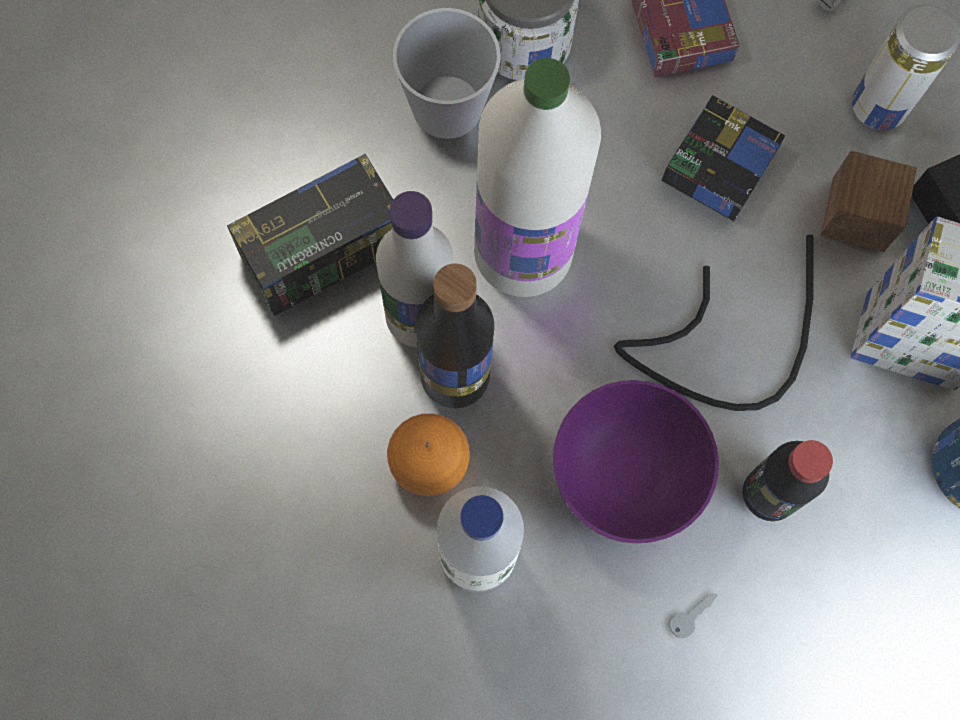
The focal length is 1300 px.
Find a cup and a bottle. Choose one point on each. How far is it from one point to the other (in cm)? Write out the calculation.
Cup: pixel (446, 69), depth ≈ 118.8 cm
Bottle: pixel (479, 538), depth ≈ 90.0 cm
Gap across the image ≈ 39.0 cm
Depth gap = 118.8 − 90.0 = 28.8 cm
Distance = √(gap across the image² + depth gap²) = √(39.0² + 28.8²) = 48.5 cm
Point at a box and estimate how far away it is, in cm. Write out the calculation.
Location: (722, 158)
Edges: (698, 200), (747, 114)
Span in pixels = √((747 − 698)² + (200 − 114)²) = 99 px
Actual span ≈ 9.0 cm
Depth = focal length × actual span ÷ span in pixels = 1300 × 9.0 ÷ 99 = 118.2 cm
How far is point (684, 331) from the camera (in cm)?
113.0
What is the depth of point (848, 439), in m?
1.111
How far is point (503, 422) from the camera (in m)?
1.110
